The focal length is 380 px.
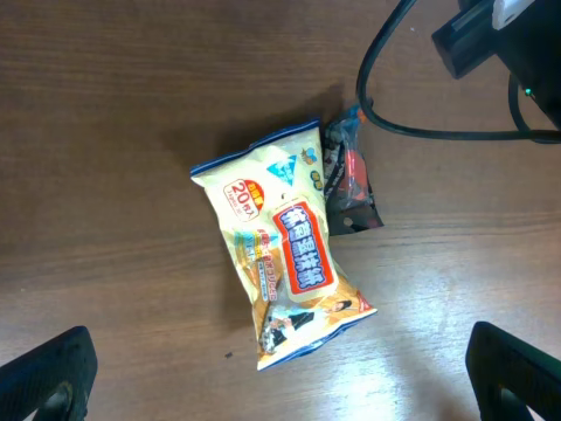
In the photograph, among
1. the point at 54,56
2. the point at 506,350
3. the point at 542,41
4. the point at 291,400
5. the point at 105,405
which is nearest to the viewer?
the point at 506,350

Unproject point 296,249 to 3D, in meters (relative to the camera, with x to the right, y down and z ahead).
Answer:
(0.015, 0.038, 0.368)

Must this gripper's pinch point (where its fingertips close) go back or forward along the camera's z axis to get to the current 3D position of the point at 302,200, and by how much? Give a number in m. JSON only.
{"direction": "forward", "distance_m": 0.265}

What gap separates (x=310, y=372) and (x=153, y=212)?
24.9cm

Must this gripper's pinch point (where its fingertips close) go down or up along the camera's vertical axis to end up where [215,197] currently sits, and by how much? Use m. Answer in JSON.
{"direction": "up", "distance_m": 0.046}

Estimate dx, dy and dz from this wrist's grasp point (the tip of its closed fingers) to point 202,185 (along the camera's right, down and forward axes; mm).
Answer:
(-70, -57, 246)

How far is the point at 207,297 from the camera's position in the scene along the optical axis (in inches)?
15.35

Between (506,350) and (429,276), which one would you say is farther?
(429,276)

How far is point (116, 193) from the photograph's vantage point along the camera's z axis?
1.167 feet

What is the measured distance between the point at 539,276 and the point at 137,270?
501 mm

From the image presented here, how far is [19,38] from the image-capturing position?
32.2cm

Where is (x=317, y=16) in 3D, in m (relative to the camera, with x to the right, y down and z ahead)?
(0.037, -0.195, 0.381)

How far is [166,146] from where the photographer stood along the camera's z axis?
1.187 feet

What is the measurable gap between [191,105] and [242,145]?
61 mm

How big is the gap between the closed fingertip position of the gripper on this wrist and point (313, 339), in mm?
293

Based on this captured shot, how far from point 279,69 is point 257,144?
0.277 ft

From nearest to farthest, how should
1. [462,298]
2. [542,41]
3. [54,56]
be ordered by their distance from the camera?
[542,41] → [54,56] → [462,298]

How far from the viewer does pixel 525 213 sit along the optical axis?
0.478 metres

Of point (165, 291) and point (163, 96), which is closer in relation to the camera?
point (163, 96)

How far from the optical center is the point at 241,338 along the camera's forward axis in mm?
405

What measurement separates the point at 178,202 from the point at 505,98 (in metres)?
0.398

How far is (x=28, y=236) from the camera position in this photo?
34.2cm

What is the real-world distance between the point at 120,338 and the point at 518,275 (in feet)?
1.584

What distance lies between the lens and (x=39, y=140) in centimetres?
33.5

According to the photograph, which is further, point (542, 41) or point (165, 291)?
point (165, 291)

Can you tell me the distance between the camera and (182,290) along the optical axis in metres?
0.383

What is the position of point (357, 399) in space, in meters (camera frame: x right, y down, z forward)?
(0.092, 0.226, 0.451)
